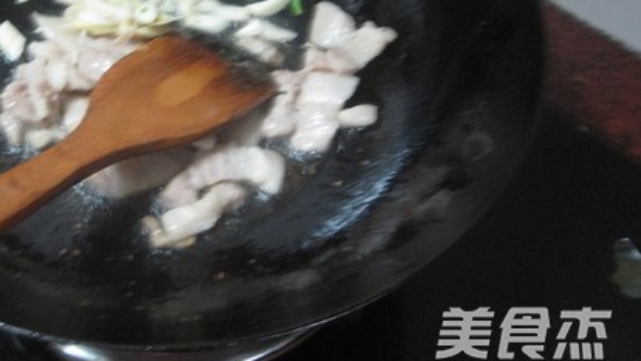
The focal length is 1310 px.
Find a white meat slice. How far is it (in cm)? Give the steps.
Pixel: (225, 171)
Opposite edges: (160, 194), (284, 158)
Size in pixels = √((284 − 160)² + (194 − 158)²) = 129 px
Real size ≈ 5.7 cm
Depth = focal length × real size / size in pixels = 1310 × 5.7 / 129 = 57.9 cm
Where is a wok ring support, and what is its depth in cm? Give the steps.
Pixel: (178, 358)
Opposite edges: (54, 352), (315, 330)
Size in pixels = √((315 − 54)² + (352 − 330)²) = 262 px
Real size ≈ 10.7 cm
Depth = focal length × real size / size in pixels = 1310 × 10.7 / 262 = 53.5 cm
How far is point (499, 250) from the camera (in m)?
0.58
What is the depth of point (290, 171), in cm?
58.9
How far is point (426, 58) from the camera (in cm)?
60.0
